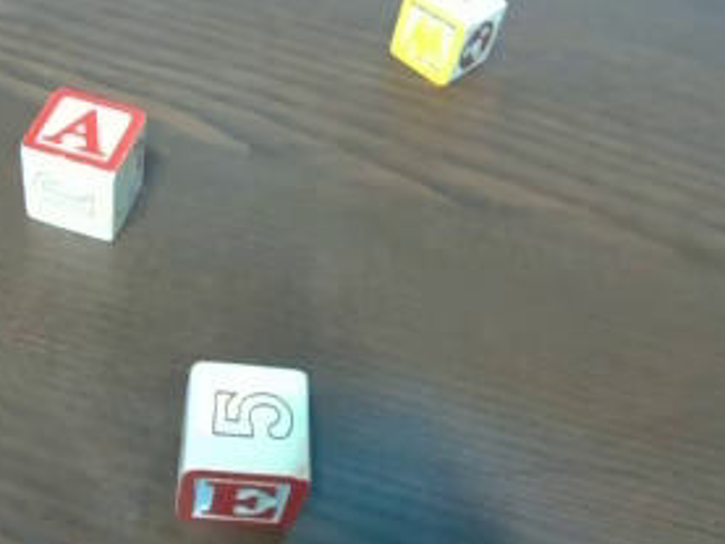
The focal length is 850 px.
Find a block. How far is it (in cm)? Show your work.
Pixel: (244, 456)
Opposite edges: (239, 525), (255, 366)
Size in pixels = √((255 - 239)² + (525 - 366)²) = 160 px
Physical size ≈ 4.0 cm
Depth = focal length · physical size / size in pixels = 850 · 4.0 / 160 = 21.2 cm
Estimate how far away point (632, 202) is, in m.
0.323
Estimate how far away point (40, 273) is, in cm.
26.0
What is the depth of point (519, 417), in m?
0.256
